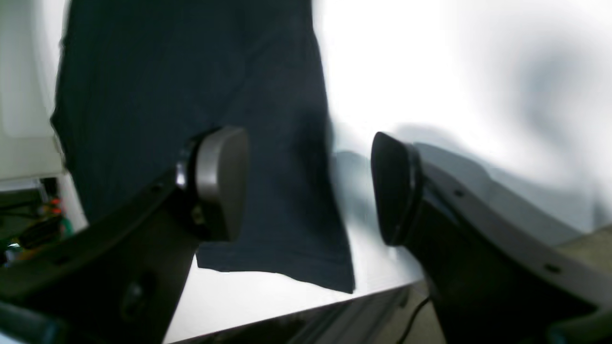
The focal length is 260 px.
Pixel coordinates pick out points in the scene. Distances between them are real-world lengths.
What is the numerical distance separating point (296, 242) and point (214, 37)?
183 mm

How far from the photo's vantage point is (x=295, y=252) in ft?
0.68

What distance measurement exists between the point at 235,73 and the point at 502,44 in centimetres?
17.1

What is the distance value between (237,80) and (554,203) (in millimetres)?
206

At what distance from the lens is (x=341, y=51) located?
0.515 feet

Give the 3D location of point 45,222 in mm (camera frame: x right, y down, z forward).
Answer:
(-778, 151, 769)

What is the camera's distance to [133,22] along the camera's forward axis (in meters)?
0.30

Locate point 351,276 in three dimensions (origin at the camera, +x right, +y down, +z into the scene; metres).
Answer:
(0.031, 0.072, 0.182)

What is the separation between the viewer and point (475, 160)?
0.13 meters

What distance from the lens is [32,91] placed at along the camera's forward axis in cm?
62.5

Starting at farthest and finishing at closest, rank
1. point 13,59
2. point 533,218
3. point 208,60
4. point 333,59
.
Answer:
point 13,59 > point 208,60 > point 333,59 > point 533,218

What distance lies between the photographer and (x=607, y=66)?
94mm

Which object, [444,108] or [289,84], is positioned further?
[289,84]

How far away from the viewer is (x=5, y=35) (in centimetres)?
59.8

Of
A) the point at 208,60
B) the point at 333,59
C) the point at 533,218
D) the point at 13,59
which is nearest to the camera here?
the point at 533,218

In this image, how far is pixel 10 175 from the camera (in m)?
0.57

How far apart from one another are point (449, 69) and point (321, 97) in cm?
7.4

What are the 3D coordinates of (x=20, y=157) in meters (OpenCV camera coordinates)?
(-0.652, -0.033, 0.587)

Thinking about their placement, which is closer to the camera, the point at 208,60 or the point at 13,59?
the point at 208,60

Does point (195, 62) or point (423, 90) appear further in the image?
point (195, 62)

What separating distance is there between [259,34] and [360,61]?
0.271 feet

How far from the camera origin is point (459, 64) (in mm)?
121

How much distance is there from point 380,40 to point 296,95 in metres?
0.06
